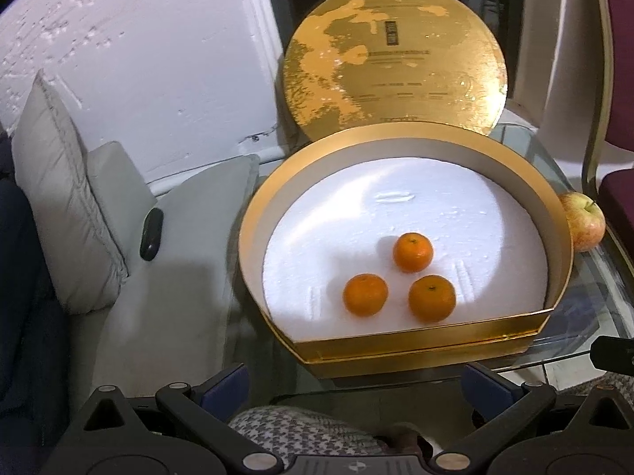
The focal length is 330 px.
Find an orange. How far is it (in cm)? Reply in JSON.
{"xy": [432, 293], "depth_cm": 31.1}
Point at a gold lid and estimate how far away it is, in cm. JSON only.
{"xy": [385, 52], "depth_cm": 43.4}
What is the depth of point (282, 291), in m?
0.379
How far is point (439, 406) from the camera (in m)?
0.686
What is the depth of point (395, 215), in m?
0.423
